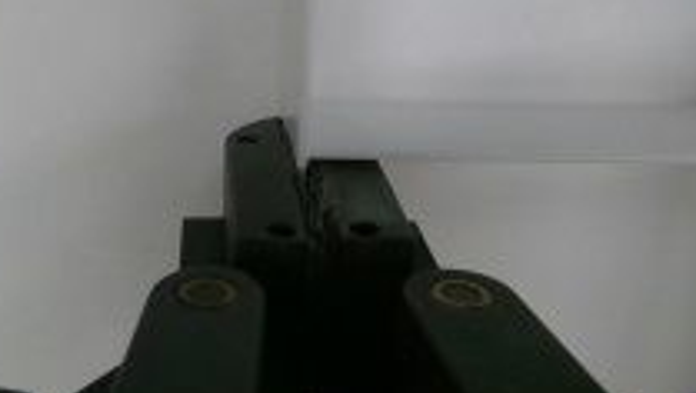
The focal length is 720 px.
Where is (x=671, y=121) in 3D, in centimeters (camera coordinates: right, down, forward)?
(6.5, -1.6, 16.0)

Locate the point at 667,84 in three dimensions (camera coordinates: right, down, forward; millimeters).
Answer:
(70, -26, 174)

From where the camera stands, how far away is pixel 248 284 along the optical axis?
76 millimetres

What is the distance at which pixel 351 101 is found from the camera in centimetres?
16.3

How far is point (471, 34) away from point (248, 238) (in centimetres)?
9.7

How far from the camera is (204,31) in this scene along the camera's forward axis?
15.6 centimetres

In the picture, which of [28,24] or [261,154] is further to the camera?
[28,24]

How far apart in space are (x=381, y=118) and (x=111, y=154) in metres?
0.06

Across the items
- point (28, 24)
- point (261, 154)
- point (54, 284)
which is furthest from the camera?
point (54, 284)

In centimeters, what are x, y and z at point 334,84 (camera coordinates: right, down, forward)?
(-0.3, -2.5, 16.3)

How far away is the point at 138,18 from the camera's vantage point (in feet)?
0.50

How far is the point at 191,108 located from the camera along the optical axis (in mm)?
161

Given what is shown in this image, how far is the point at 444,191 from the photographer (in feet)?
0.57

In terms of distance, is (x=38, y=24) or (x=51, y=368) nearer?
(x=38, y=24)

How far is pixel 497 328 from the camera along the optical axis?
7.3cm

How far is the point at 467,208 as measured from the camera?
175 mm

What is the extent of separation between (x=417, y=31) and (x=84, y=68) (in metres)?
0.07

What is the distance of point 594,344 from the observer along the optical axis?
193 mm

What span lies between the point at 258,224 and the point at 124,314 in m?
0.10

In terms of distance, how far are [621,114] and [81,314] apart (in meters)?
0.13

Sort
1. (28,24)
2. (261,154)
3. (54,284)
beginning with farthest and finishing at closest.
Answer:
(54,284) > (28,24) > (261,154)

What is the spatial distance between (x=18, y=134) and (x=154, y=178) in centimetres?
3.3

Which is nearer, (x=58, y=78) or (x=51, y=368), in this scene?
(x=58, y=78)
